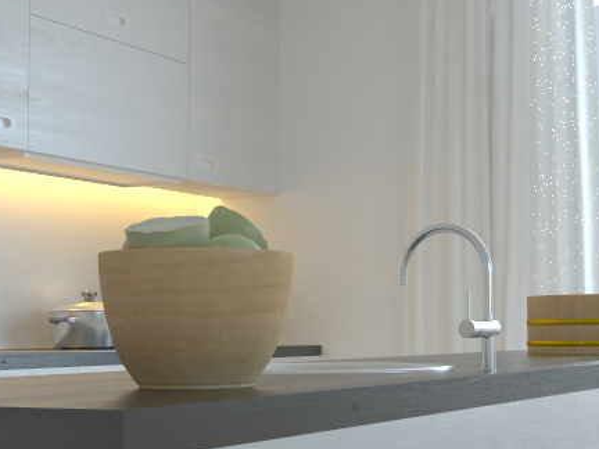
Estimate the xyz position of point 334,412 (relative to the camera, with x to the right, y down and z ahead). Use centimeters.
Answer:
(4, 19, 122)

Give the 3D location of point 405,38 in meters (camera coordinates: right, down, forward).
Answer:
(0.41, -0.72, 4.71)

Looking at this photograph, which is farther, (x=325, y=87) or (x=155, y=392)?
(x=325, y=87)

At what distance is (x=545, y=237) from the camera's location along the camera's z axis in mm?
4257

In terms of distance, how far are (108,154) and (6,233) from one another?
0.46 m

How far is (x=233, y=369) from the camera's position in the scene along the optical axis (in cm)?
125

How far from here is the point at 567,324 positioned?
2792 millimetres

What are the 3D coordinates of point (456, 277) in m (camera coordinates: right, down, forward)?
(0.57, 0.19, 4.42)

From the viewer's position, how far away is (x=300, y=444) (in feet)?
3.82

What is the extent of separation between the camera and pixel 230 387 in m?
1.26

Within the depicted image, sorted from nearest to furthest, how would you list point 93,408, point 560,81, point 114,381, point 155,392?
point 93,408, point 155,392, point 114,381, point 560,81

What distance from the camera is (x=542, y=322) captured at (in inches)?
112

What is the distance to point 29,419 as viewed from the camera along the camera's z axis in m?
0.99

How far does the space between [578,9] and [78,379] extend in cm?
314

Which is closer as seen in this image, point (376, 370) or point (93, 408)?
point (93, 408)

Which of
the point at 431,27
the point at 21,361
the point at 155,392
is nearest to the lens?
the point at 155,392

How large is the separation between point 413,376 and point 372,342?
3.15m

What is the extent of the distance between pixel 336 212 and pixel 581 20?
1206mm

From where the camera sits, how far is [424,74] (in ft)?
15.1

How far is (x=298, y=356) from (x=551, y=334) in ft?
6.34

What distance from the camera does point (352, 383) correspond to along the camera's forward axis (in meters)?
1.37

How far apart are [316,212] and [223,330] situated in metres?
3.63

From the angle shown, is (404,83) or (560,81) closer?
(560,81)
